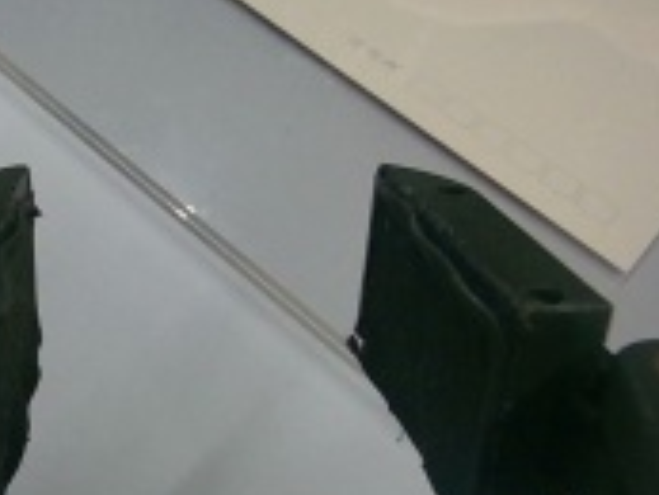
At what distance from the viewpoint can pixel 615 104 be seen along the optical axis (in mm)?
254

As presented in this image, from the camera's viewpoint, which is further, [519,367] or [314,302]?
[314,302]

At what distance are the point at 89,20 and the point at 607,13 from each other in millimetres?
165

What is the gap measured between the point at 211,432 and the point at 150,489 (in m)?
0.016

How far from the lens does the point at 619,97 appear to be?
10.12 inches

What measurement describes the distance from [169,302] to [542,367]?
0.096 metres

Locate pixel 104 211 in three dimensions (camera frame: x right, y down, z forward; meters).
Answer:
(-0.049, -0.008, 0.174)

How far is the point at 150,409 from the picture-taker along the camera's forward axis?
149 mm

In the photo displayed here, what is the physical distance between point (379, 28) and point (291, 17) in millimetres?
26

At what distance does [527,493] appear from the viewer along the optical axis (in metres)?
0.089

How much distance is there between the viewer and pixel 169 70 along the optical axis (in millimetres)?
210

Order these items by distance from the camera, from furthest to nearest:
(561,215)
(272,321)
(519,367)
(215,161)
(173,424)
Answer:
(561,215) → (215,161) → (272,321) → (173,424) → (519,367)

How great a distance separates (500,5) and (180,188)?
0.134 m

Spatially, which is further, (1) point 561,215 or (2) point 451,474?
(1) point 561,215

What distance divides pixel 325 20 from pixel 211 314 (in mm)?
109

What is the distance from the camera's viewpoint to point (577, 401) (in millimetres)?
86

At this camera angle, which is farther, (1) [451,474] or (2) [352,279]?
(2) [352,279]

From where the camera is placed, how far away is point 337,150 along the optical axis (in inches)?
8.21

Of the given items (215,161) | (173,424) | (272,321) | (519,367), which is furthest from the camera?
(215,161)

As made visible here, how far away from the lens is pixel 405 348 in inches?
4.06

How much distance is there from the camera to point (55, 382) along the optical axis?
0.477 feet

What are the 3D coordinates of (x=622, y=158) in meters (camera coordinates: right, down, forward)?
(0.075, -0.023, 0.239)

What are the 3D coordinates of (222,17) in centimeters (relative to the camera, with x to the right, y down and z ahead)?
(-3.0, -6.4, 22.9)
